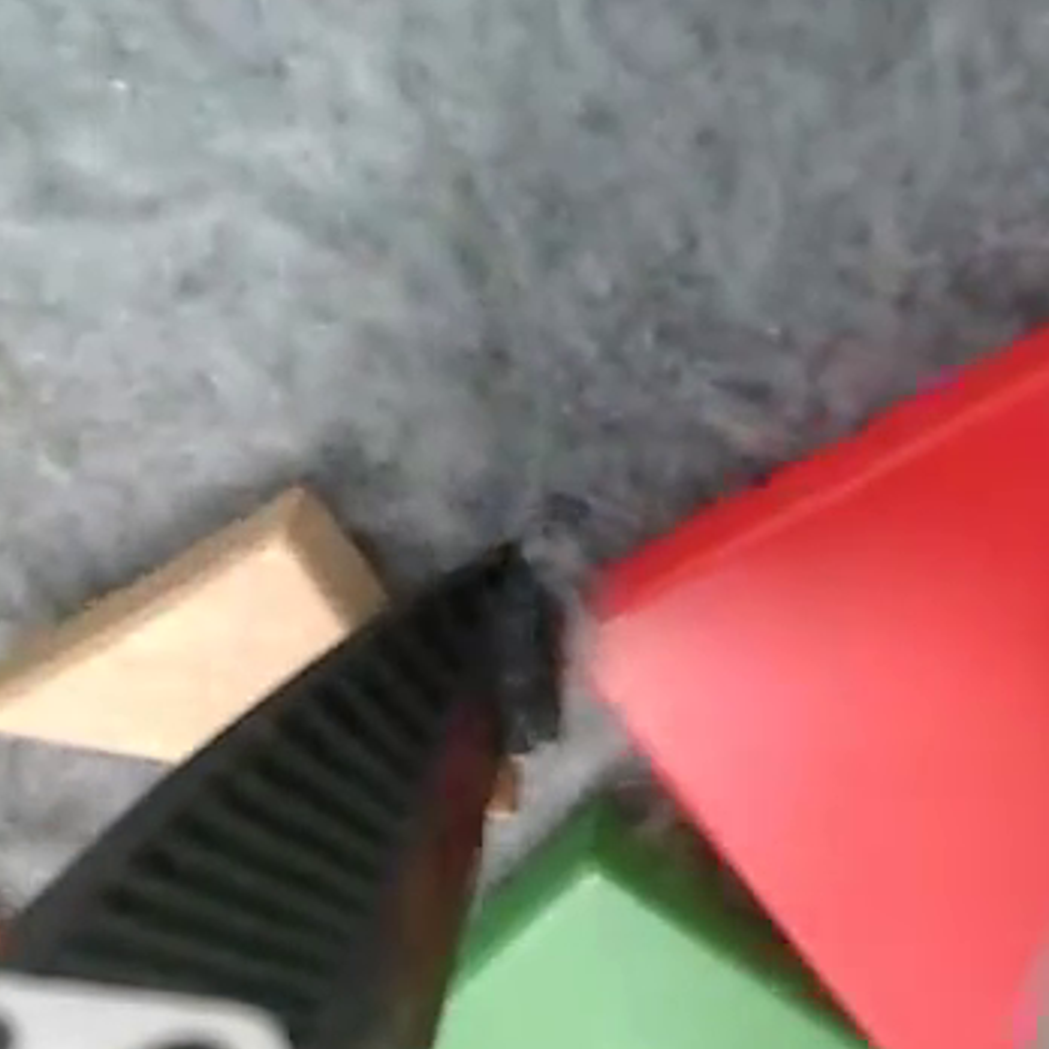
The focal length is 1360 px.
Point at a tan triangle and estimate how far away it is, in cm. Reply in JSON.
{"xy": [161, 664], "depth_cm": 11.5}
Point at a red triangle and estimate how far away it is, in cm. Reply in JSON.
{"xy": [899, 664], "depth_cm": 11.1}
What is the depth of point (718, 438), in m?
0.111
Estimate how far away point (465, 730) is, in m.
0.103
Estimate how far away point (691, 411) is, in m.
0.110
